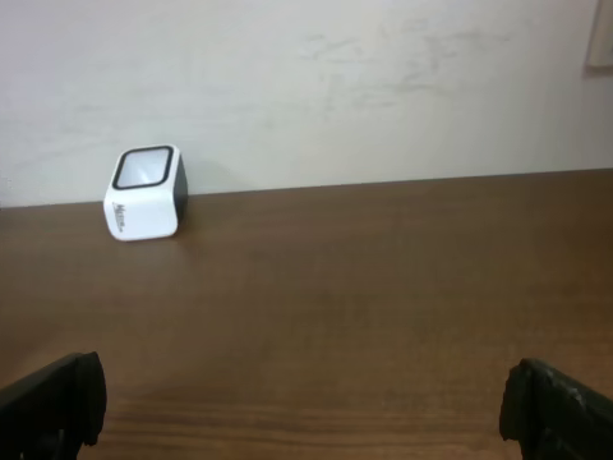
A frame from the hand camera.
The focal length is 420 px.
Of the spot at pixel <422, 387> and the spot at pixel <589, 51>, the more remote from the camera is the spot at pixel <589, 51>.
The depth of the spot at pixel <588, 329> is 334 mm.
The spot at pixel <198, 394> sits 311 mm from the camera.
